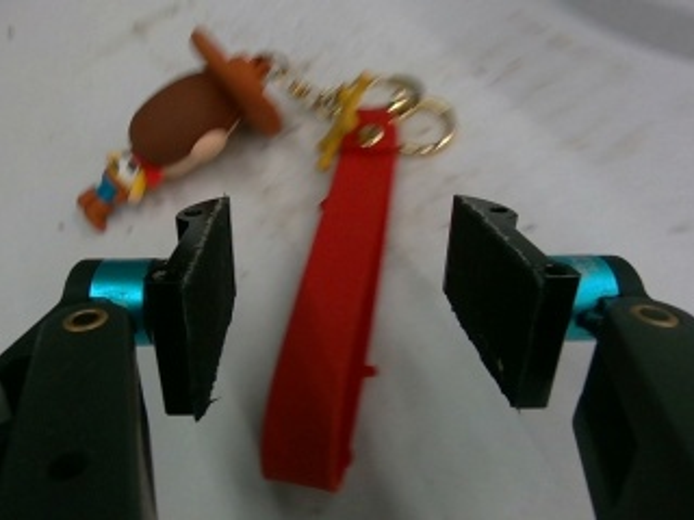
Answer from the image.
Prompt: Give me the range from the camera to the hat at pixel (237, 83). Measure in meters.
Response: 0.137 m

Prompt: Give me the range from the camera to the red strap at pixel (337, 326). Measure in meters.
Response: 0.112 m

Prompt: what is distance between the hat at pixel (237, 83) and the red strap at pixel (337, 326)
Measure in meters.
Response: 0.077 m

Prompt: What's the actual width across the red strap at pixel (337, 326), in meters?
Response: 0.019 m

